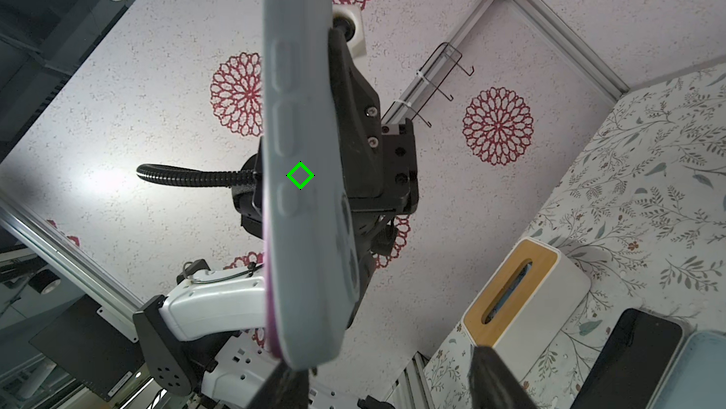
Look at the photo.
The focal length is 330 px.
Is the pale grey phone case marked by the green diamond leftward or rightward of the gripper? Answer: Left, I think.
